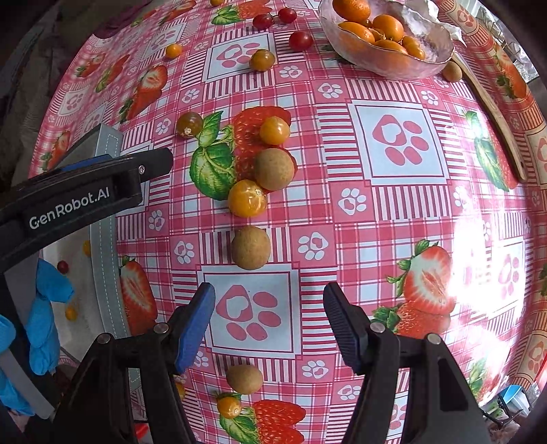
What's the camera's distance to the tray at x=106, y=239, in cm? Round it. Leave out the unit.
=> 16
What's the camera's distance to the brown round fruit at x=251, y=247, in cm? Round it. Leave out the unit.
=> 12
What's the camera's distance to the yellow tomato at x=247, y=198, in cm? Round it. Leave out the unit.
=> 13
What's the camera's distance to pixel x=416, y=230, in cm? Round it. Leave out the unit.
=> 12
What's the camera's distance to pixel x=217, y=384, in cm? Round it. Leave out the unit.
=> 15
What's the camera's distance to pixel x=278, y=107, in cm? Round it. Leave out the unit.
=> 15
